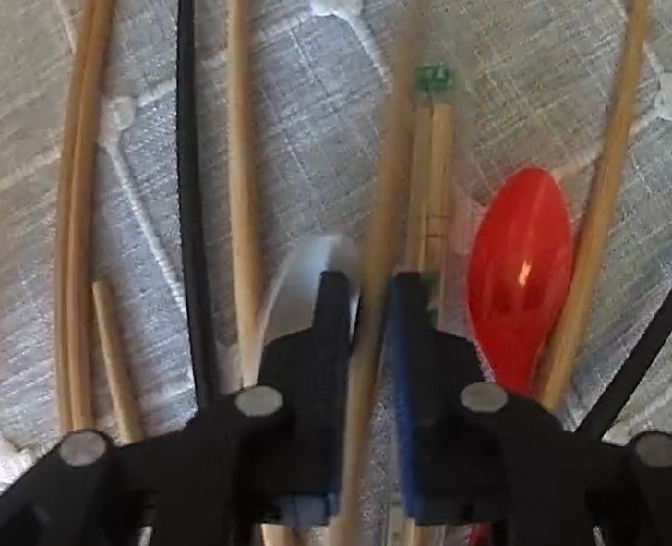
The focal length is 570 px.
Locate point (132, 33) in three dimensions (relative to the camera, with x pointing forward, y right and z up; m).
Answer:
(0.138, -0.057, 0.062)

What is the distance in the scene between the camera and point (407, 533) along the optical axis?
13.0 centimetres

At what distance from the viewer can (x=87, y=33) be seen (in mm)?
134

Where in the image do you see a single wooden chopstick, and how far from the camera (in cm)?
[383,212], 13.6 cm

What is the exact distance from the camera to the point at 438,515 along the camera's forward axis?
0.076 metres

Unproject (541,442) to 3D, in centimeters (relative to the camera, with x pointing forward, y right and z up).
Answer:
(7.5, 2.8, -2.5)

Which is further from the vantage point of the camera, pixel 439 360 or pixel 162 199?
pixel 162 199

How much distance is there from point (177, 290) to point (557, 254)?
0.300ft

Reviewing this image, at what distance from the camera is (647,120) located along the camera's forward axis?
0.442 ft

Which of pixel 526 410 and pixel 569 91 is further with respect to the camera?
pixel 569 91

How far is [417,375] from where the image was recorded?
92mm

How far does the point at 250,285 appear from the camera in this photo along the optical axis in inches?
5.32

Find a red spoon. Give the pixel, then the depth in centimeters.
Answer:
[520,258], 12.5 centimeters

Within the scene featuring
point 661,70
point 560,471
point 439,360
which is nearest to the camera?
point 560,471

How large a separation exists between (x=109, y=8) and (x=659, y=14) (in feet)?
0.524

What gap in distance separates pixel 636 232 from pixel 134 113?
0.136 metres

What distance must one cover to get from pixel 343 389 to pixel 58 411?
0.087m

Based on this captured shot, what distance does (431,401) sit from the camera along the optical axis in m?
0.087

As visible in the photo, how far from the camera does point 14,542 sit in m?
0.060

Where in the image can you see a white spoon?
[315, 277]
